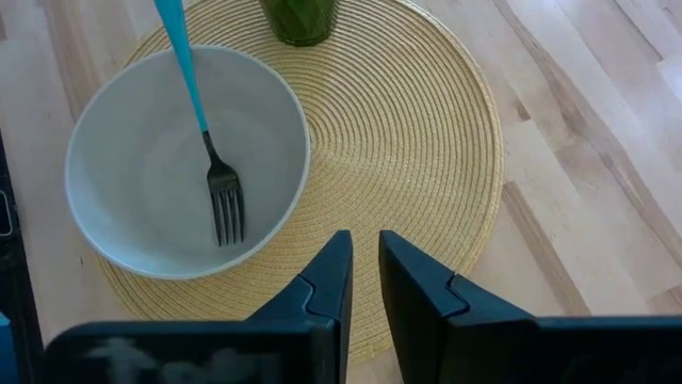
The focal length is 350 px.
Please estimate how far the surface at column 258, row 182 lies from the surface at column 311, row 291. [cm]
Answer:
It comes to 24.0 cm.
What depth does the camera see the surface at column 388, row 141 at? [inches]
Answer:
Close to 12.1 in.
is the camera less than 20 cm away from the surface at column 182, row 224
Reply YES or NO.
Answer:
NO.
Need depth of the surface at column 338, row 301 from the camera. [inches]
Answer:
That's 2.5 in.
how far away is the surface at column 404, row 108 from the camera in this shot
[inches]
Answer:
12.4 in, roughly.
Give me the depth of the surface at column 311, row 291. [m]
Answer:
Around 0.067 m.
